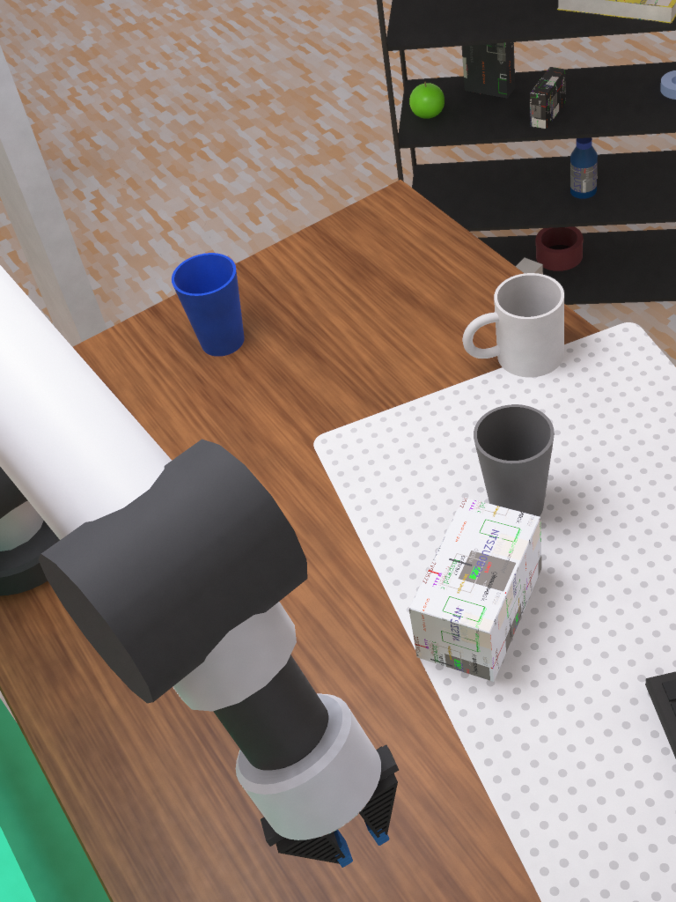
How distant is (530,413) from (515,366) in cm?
16.4

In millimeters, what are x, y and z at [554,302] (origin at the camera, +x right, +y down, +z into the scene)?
(216, -147, 1197)

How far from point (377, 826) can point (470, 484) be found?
0.449 metres

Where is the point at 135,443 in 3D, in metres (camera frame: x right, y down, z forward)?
(-0.110, -0.004, 0.653)

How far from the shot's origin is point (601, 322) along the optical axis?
243.6cm

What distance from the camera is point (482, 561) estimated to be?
974 mm

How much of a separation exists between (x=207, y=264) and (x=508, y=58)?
1200mm

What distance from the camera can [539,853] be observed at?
34.69 inches

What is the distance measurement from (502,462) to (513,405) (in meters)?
0.066

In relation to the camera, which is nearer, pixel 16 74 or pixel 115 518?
pixel 115 518

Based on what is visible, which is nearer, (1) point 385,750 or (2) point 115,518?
(2) point 115,518

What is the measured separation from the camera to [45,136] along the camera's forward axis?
3206 millimetres

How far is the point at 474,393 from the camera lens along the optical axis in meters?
1.203

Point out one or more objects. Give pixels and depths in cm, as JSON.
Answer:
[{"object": "box", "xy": [477, 588], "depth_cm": 95.7}, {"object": "cup", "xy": [515, 443], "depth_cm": 107.7}]

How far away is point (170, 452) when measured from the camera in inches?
47.53

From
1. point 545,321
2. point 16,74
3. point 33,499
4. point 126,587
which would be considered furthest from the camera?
point 16,74

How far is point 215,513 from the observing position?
0.618m

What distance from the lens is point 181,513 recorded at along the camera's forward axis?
615mm
